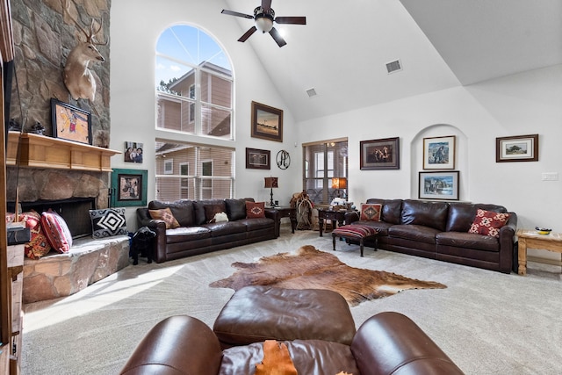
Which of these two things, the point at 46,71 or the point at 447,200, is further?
the point at 447,200

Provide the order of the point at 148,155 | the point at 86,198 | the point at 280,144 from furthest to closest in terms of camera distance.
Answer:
the point at 280,144 > the point at 148,155 > the point at 86,198

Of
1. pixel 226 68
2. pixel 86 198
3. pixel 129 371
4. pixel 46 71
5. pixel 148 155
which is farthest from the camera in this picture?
pixel 226 68

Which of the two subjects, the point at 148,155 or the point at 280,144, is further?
the point at 280,144

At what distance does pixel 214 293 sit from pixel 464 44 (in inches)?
194

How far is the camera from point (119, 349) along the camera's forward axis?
1.94 m

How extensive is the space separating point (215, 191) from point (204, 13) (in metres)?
3.95

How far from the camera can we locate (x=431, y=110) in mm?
5090

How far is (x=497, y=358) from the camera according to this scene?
183 cm

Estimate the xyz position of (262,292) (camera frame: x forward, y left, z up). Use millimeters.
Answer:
(1876, 140, -779)

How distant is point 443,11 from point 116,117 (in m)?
5.20

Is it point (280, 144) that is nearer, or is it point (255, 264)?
point (255, 264)

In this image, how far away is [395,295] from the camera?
2836 mm

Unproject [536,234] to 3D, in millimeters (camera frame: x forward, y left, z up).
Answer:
(3420, -3448, -639)

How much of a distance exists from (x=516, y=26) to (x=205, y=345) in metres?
4.99

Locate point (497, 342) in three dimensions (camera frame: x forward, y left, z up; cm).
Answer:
(200, -171, -123)

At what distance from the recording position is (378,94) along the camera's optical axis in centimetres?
568

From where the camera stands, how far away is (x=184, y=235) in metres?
4.13

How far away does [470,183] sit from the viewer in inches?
186

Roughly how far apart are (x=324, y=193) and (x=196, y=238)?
3.85 m

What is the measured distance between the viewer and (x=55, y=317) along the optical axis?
7.73 ft

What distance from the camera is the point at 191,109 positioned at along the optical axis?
18.3ft

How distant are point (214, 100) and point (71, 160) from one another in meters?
3.30
